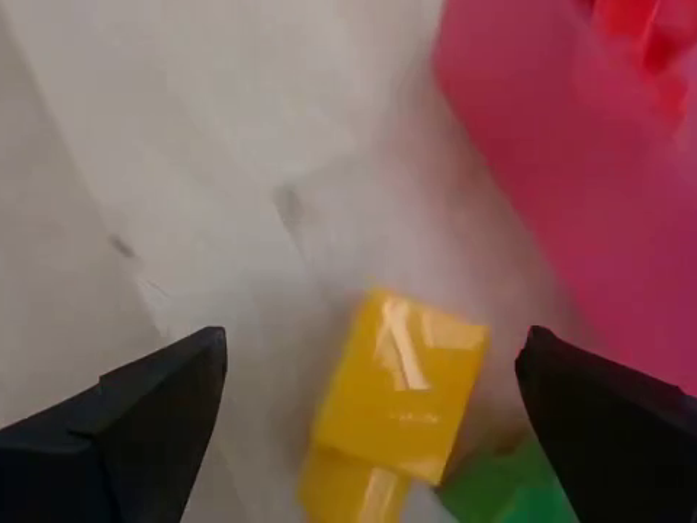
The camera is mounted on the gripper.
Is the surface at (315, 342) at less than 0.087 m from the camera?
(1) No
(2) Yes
1

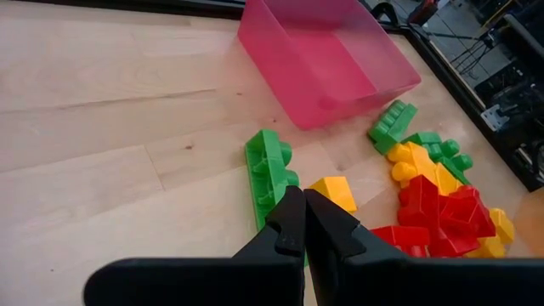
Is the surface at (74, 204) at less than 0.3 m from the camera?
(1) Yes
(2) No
1

